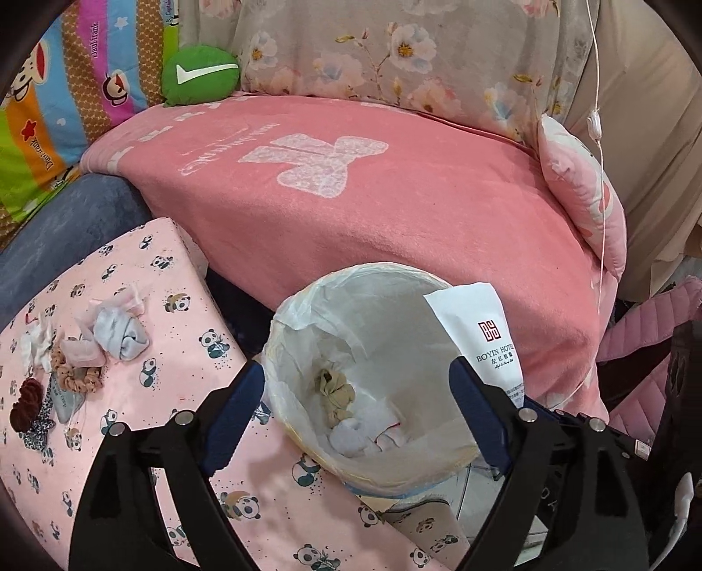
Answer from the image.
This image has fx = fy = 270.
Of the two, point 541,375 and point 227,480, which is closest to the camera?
Point 227,480
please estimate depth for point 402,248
32.9 centimeters
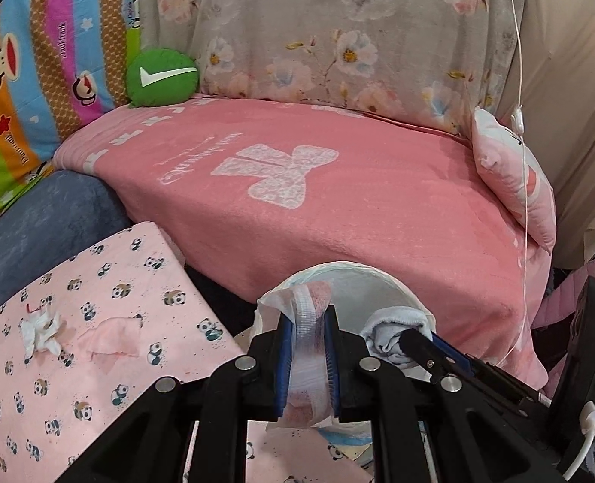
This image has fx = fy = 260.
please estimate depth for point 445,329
42.0 centimeters
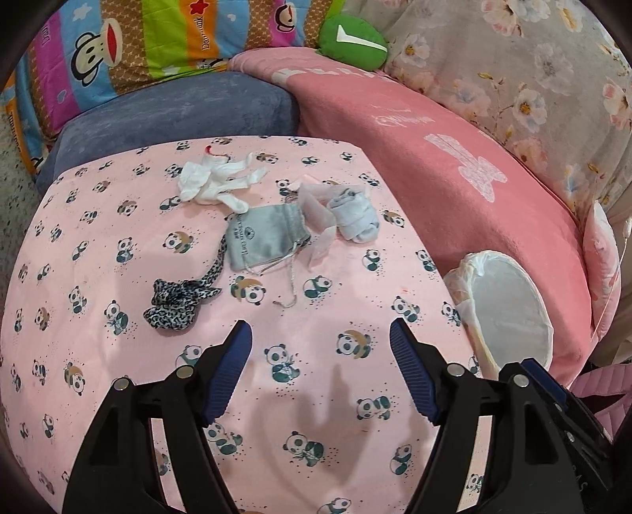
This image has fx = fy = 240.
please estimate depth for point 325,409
18.3 centimeters
